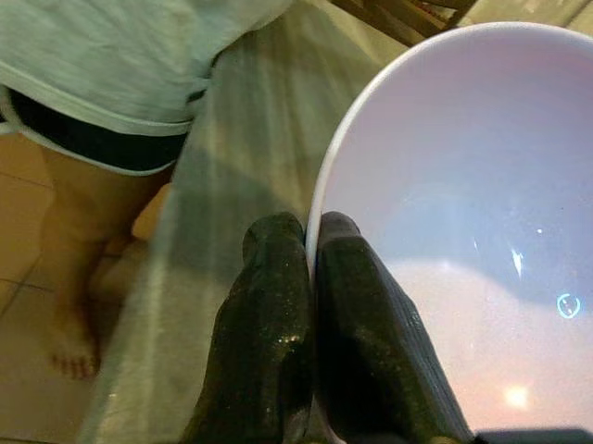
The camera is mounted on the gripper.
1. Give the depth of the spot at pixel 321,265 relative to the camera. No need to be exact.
7 cm
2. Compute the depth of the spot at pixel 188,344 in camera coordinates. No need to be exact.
15 cm
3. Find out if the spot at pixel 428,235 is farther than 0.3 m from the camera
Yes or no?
No
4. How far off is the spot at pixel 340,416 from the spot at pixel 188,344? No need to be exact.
10 cm
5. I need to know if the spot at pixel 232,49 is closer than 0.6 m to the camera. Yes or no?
Yes
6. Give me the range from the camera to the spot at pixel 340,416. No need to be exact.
6 cm
